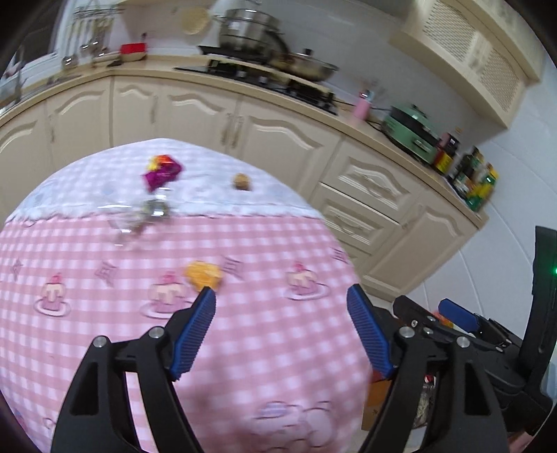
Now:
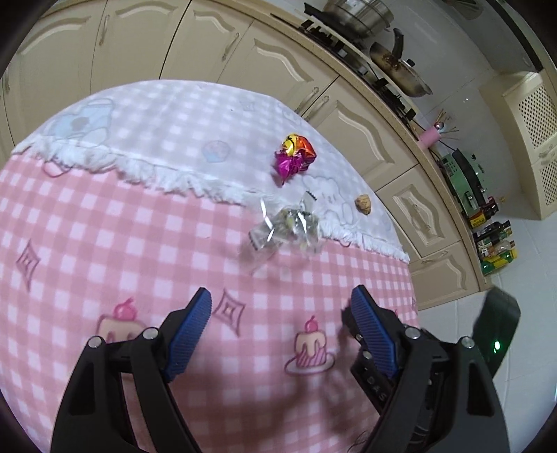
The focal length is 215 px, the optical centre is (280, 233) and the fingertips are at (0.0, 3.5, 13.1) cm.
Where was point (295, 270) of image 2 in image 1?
[155, 242]
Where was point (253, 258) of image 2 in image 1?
[125, 239]
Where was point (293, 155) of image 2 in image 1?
[155, 169]
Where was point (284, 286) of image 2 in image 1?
[145, 253]
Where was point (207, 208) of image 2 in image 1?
[100, 219]
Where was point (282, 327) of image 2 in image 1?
[141, 280]
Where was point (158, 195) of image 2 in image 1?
[76, 220]
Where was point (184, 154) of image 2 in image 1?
[91, 196]
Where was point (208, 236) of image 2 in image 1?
[98, 233]
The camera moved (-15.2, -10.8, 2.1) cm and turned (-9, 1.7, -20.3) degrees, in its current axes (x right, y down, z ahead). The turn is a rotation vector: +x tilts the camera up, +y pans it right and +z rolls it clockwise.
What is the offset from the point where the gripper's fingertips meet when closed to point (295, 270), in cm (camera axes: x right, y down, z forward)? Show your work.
In image 1: (155, 242)
Lens distortion: too large to triangulate
Estimated depth ≈ 18.8 cm
Right of the camera = (x - centre x) · depth / focal length = (295 - 280) · 18.8 / 215 = 1.3 cm
Down from the camera = (y - centre y) · depth / focal length = (270 - 233) · 18.8 / 215 = 3.2 cm
Offset = (right, down, depth) - fingertips = (1.3, 3.2, 18.8) - (0.0, 3.5, 13.1) = (1.3, -0.3, 5.7) cm
Between the fingers? no
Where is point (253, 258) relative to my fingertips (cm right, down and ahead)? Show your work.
In image 1: (125, 239)
Lens distortion: too large to triangulate
Estimated depth ≈ 17.0 cm
Right of the camera = (x - centre x) · depth / focal length = (253 - 280) · 17.0 / 215 = -2.1 cm
Down from the camera = (y - centre y) · depth / focal length = (258 - 233) · 17.0 / 215 = 2.0 cm
Offset = (right, down, depth) - fingertips = (-2.1, 2.0, 17.0) - (0.0, 3.5, 13.1) = (-2.1, -1.5, 3.9) cm
Between the fingers? no
